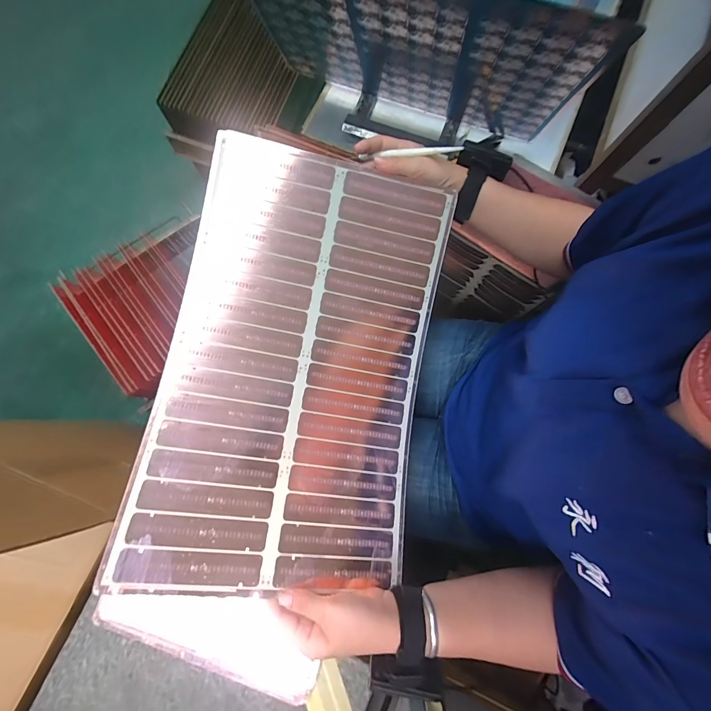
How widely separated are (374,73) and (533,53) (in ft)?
0.859

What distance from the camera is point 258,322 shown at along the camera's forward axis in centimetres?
41.5

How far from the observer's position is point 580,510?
241mm

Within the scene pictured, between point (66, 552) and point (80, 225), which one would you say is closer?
point (66, 552)

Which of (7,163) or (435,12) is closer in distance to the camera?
(435,12)

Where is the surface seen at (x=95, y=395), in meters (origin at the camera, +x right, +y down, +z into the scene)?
(-0.848, 0.131, 1.071)

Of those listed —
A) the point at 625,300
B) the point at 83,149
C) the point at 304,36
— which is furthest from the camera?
the point at 83,149

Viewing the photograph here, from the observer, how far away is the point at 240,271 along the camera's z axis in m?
0.412

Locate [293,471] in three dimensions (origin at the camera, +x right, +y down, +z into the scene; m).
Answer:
(-0.074, 0.139, 0.391)

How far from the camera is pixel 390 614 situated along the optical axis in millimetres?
323

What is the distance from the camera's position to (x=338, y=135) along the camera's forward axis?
632mm

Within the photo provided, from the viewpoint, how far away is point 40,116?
109.7 cm

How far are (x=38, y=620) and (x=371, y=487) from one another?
0.522 meters

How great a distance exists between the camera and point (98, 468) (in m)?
0.618

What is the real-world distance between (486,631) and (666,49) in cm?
70.6

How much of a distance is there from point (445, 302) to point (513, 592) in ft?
2.212

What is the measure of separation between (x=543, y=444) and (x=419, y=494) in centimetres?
25.9

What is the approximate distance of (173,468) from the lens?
356 millimetres

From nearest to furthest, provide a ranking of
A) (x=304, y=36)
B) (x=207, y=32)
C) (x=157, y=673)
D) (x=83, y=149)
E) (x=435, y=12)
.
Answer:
1. (x=435, y=12)
2. (x=157, y=673)
3. (x=304, y=36)
4. (x=207, y=32)
5. (x=83, y=149)

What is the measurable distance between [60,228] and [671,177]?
1611 mm

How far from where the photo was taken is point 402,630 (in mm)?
317

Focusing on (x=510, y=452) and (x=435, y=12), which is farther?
(x=435, y=12)

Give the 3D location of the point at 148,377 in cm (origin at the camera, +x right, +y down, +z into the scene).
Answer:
(-46.9, 5.0, 74.4)
